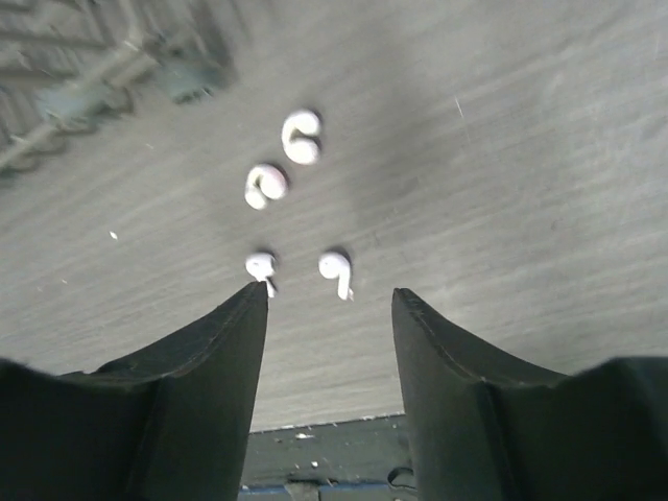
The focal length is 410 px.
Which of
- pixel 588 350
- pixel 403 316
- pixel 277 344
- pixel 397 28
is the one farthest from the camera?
pixel 277 344

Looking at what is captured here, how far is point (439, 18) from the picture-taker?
0.192 meters

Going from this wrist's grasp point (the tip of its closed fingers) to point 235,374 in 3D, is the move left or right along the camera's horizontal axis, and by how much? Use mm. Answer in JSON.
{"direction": "left", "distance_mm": 22}

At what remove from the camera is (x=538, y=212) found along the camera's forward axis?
210mm

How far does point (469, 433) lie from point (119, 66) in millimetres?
161

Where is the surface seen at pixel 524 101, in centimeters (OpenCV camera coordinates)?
(9.0, -7.1, 19.4)

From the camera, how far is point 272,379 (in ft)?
1.007

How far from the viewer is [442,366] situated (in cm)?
7.9

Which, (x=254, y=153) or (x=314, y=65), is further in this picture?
(x=254, y=153)

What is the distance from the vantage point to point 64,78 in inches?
5.82

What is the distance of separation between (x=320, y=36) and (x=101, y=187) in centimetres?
19.1

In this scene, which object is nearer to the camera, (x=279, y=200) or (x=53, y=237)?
(x=279, y=200)

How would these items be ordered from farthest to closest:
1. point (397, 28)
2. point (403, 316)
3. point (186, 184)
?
1. point (186, 184)
2. point (397, 28)
3. point (403, 316)

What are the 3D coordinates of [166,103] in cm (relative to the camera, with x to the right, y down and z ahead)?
(-10.5, -9.0, 25.1)

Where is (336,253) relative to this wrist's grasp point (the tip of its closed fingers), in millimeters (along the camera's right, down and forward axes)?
(3, -16, 103)

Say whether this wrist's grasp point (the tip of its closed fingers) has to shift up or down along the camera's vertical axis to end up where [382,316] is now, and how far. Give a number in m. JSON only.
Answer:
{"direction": "down", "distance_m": 0.024}

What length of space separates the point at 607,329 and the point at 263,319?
19.1 centimetres

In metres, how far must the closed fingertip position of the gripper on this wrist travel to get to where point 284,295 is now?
0.131

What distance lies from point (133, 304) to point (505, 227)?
0.279 metres

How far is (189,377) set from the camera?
0.069 m

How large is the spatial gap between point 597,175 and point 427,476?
0.172 m

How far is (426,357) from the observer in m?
0.091

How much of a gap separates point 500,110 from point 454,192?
0.046 metres

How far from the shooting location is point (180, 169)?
266 mm

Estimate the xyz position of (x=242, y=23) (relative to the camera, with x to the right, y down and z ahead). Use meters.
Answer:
(-0.051, -0.123, 0.220)

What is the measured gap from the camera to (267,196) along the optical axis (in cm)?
24.7

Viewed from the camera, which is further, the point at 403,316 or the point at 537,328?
the point at 537,328
